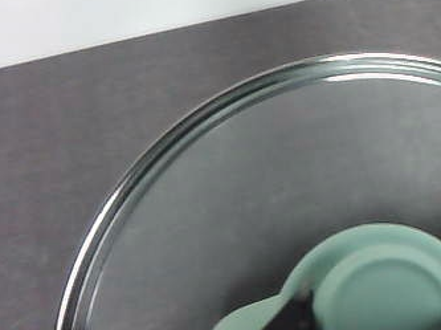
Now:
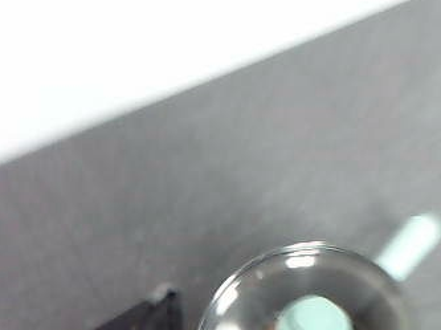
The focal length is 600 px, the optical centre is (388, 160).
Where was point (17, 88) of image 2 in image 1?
out of view
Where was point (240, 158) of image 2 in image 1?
out of view
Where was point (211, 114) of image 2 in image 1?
out of view
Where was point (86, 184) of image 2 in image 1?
hidden
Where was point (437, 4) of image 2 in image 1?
out of view
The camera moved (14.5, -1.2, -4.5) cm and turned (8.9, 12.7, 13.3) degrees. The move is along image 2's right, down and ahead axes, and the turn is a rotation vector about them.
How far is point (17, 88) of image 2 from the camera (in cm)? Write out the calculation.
In image 1: out of view, so can't triangulate
Depth ≈ 61.3 cm
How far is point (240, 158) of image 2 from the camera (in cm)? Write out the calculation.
In image 1: out of view, so can't triangulate
Depth ≈ 69.0 cm
